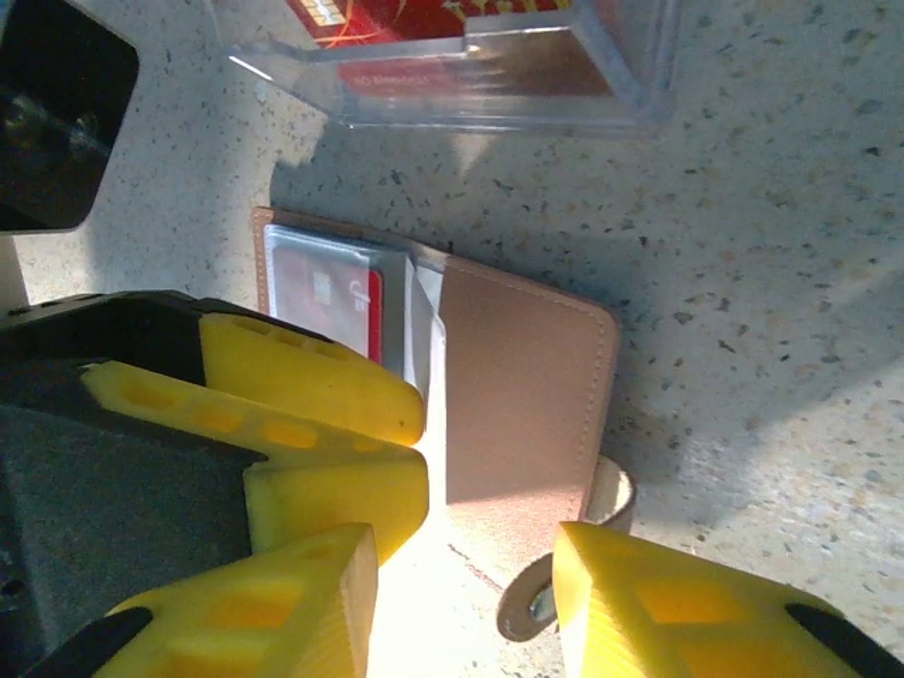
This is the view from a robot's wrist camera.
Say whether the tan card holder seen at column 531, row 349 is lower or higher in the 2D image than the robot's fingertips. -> higher
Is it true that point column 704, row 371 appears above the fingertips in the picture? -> yes
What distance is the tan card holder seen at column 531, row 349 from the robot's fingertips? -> 7.1 centimeters
